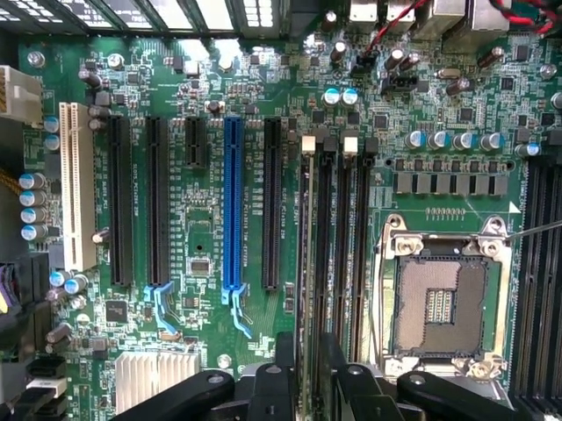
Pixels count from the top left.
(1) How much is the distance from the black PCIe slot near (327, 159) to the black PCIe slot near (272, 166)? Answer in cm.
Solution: 2.9 cm
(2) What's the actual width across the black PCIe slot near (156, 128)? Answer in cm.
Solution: 1.1 cm
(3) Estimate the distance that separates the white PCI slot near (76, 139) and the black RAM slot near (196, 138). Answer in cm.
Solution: 5.9 cm
